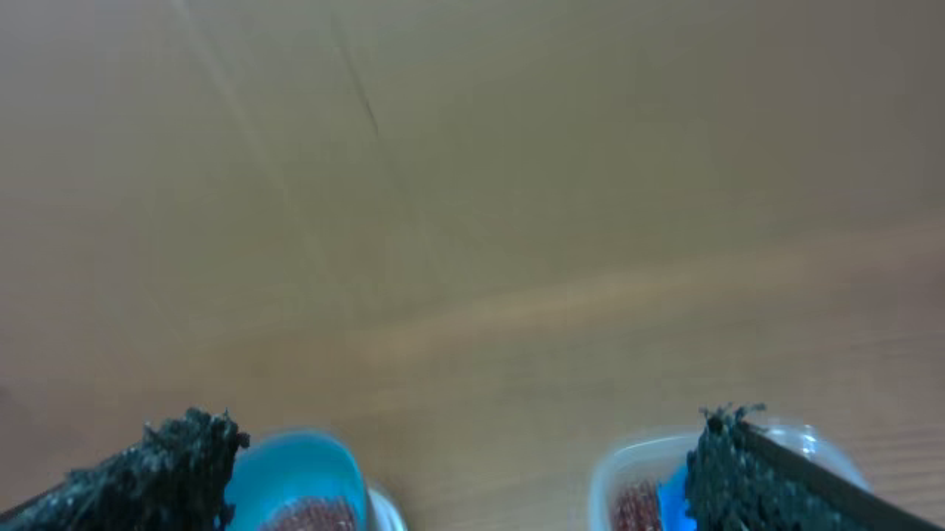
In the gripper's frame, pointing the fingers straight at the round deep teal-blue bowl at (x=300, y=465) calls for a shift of 14.4 cm left and 25.4 cm down.
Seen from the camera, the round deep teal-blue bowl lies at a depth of 40.5 cm.
